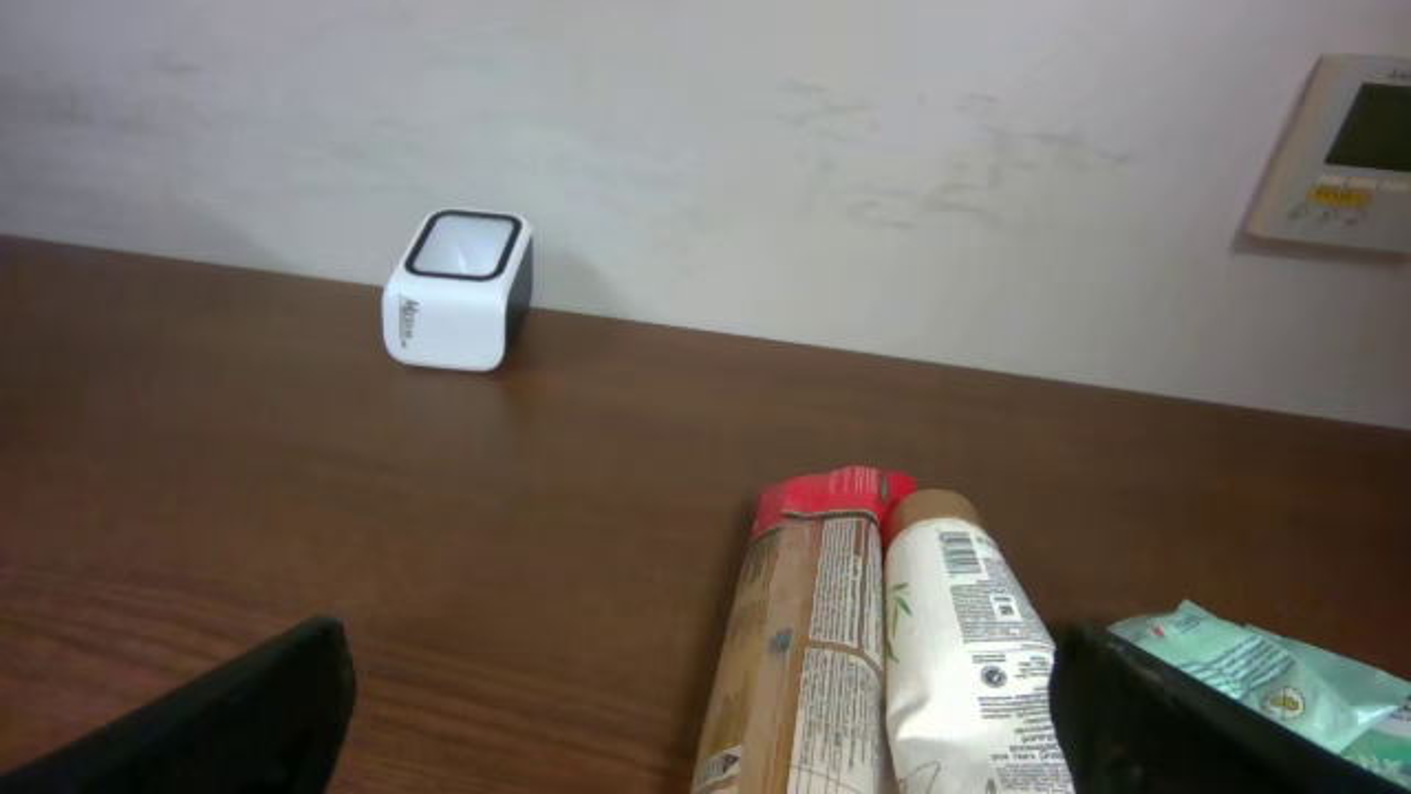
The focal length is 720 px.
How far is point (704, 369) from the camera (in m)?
0.575
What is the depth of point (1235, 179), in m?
0.516
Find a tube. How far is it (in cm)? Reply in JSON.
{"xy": [966, 649], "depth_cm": 23.9}
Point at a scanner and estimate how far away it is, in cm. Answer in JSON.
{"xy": [459, 287], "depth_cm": 51.8}
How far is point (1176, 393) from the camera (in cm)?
60.2
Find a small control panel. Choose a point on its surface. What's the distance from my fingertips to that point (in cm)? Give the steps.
Where the fingertips would meet: at (697, 657), depth ~ 9.5 cm
Small control panel: at (1345, 151), depth ~ 48.9 cm
Ahead = object depth - fingertip depth = 48.9 - 9.5 = 39.4 cm
Right of the fingertips ~ 44.6 cm
Down from the fingertips ~ -20.2 cm
Distance = sqrt(ahead**2 + right**2 + down**2) = sqrt(39.4**2 + 44.6**2 + (-20.2)**2) = 62.8 cm
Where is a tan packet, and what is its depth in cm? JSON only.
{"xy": [805, 660], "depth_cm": 25.6}
